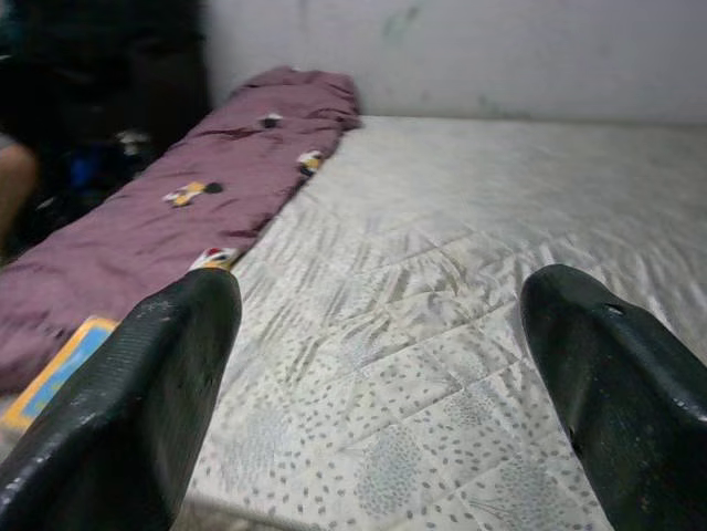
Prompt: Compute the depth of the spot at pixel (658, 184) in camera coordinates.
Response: 0.975 metres, roughly.

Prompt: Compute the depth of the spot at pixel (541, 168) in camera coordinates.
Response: 1.064 metres, roughly.

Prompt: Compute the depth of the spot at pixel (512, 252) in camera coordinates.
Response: 0.780 metres, roughly.

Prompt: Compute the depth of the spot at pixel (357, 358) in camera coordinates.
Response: 0.593 metres, roughly.

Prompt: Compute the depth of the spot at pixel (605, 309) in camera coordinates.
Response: 0.077 metres, roughly.

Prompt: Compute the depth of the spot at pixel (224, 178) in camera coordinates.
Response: 1.041 metres, roughly.

